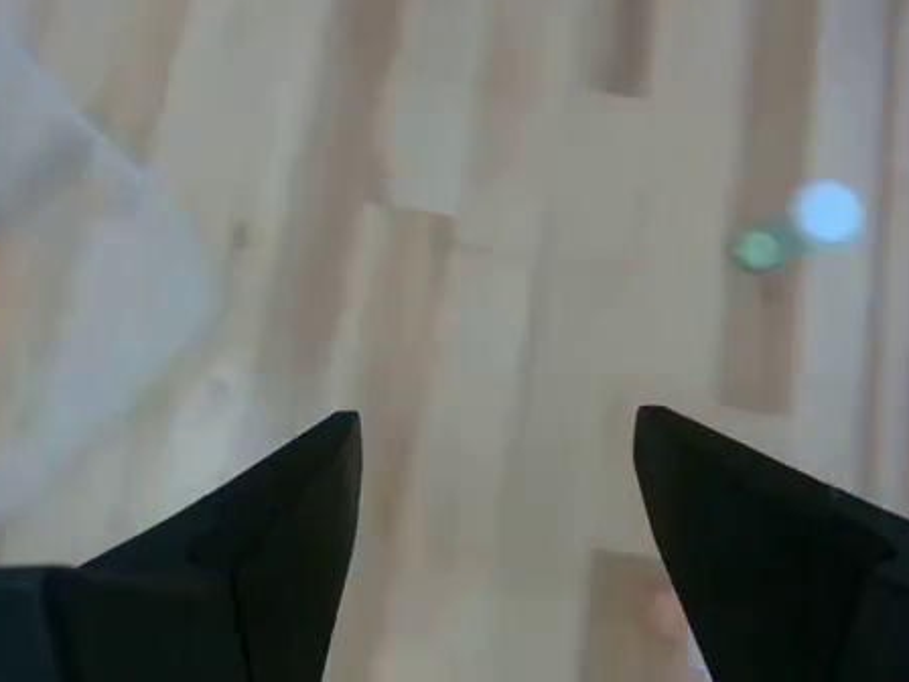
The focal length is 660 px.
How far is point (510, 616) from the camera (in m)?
0.298
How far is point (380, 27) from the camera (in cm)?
34.3
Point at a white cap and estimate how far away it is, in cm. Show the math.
Location: (826, 214)
Endpoints: (792, 213), (863, 213)
Apparent size = 863 - 792 = 71 px
Actual size: about 3.0 cm
Distance from the camera = focal length * actual size / apparent size = 660 * 3.0 / 71 = 27.9 cm
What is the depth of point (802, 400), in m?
0.320
